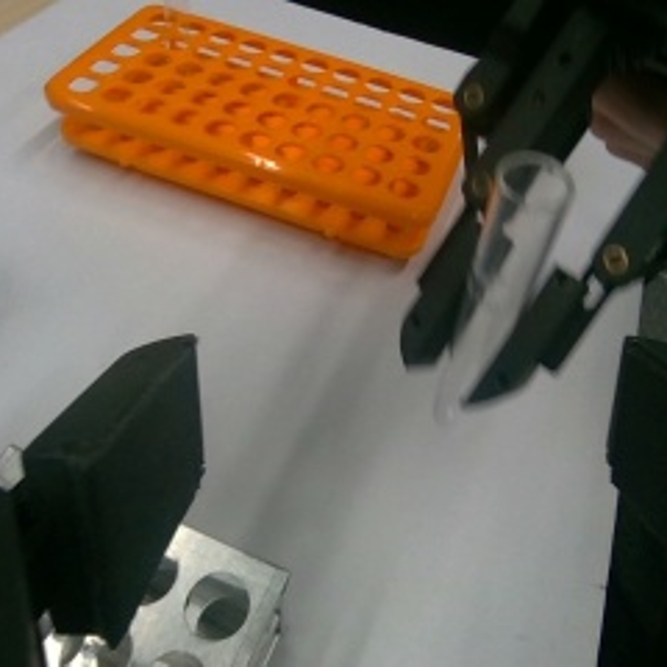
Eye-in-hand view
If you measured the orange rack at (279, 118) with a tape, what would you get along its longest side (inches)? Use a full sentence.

The span of the orange rack at (279, 118) along its longest direction is 9.5 inches.

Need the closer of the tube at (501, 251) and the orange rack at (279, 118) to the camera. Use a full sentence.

In this photo, of the tube at (501, 251) and the orange rack at (279, 118), the one closer to the camera is the tube.

